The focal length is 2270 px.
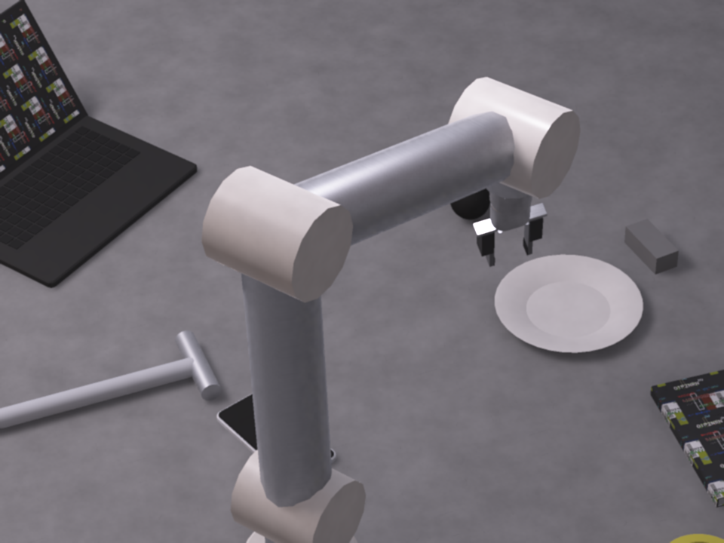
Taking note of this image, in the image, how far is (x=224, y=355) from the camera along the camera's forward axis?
2.958 metres

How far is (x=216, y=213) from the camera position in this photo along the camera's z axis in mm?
2292

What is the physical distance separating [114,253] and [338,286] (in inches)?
12.54

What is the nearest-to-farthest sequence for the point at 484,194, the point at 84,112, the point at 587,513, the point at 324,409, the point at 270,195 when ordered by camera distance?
the point at 270,195 → the point at 324,409 → the point at 587,513 → the point at 484,194 → the point at 84,112

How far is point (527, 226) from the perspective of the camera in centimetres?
276.4

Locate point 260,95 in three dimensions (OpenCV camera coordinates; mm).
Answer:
(-151, -263, 3392)

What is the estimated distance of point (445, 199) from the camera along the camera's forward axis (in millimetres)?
2448

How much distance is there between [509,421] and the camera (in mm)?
2857

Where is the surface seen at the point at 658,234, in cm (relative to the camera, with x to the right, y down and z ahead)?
(40.3, -5.0, 308.6)

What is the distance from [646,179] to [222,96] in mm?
647

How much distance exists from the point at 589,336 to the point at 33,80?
0.908 metres

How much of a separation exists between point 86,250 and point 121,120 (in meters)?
0.312

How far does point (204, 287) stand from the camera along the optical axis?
3.061m

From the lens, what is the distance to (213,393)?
288.8cm

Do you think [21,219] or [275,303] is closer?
[275,303]

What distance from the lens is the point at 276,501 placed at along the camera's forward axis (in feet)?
8.326
